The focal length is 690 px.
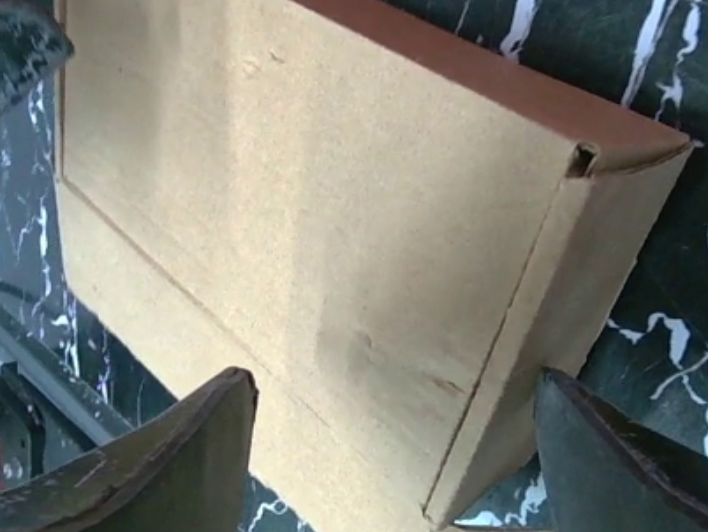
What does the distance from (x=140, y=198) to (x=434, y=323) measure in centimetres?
11.8

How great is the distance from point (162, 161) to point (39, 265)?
0.255m

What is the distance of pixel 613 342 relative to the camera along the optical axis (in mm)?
172

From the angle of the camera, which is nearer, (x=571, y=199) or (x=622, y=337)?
(x=571, y=199)

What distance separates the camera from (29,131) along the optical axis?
16.23 inches

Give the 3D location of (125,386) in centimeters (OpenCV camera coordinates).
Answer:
(-11.7, 6.2, 36.1)

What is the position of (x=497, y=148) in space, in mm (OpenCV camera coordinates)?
(26, -21, 124)

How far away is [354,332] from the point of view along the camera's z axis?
0.525 ft

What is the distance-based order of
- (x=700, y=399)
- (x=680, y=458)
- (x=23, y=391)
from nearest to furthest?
(x=680, y=458) < (x=700, y=399) < (x=23, y=391)

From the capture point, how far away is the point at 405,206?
0.142m

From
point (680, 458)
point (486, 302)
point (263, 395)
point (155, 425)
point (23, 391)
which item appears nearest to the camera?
point (680, 458)

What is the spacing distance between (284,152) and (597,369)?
9.7cm

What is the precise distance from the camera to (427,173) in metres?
0.136

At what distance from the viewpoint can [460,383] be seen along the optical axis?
139 millimetres

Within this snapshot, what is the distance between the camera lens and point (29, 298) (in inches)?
17.28

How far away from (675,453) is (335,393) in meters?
0.091

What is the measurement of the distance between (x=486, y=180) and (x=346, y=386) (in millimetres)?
64

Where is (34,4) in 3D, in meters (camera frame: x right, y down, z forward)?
(-0.099, -0.081, 0.225)

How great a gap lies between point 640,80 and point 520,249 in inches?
2.67

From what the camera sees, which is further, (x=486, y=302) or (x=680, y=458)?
(x=486, y=302)

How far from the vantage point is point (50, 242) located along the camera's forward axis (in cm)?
40.8

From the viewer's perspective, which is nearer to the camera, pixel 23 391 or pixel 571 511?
pixel 571 511

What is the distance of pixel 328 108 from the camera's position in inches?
6.05
